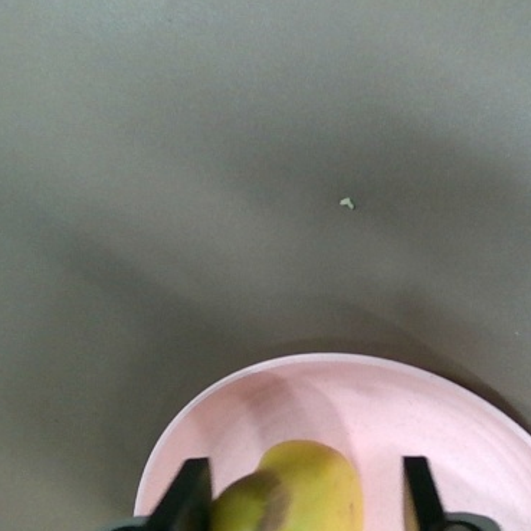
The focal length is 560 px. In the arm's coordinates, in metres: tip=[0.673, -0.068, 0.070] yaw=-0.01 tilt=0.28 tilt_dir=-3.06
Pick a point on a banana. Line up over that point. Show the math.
Banana: at (300, 504)
Spot straight below the gripper: (354, 418)
Gap right in the image: about -0.008 m
Gap up in the image: about -0.012 m
Image right, in the arm's axes = (cos(yaw), sin(yaw)) = (cos(-0.01), sin(-0.01)) = (1.000, -0.010)
Image up, in the arm's axes = (-sin(yaw), cos(yaw)) = (0.010, 1.000)
Move = gap right * image right + gap up * image up = -0.008 * (1.000, -0.010) + (-0.012) * (0.010, 1.000) = (-0.008, -0.012) m
Goal = tip + move = (0.673, -0.068) + (-0.008, -0.012) = (0.665, -0.080) m
Distance to move = sqrt((-0.008)^2 + (-0.012)^2) = 0.014 m
Lined up before moving (within 0.02 m)? 0.014 < 0.02, so yes
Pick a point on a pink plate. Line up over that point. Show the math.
Pink plate: at (383, 410)
Spot straight below the gripper: (354, 418)
Gap right in the image: about 0.011 m
Gap up in the image: about 0.005 m
Image right, in the arm's axes = (cos(yaw), sin(yaw)) = (cos(-0.01), sin(-0.01)) = (1.000, -0.010)
Image up, in the arm's axes = (-sin(yaw), cos(yaw)) = (0.010, 1.000)
Move = gap right * image right + gap up * image up = 0.011 * (1.000, -0.010) + 0.005 * (0.010, 1.000) = (0.011, 0.005) m
Goal = tip + move = (0.673, -0.068) + (0.011, 0.005) = (0.684, -0.063) m
Distance to move = sqrt(0.011^2 + 0.005^2) = 0.012 m
Lined up before moving (within 0.02 m)? 0.012 < 0.02, so yes
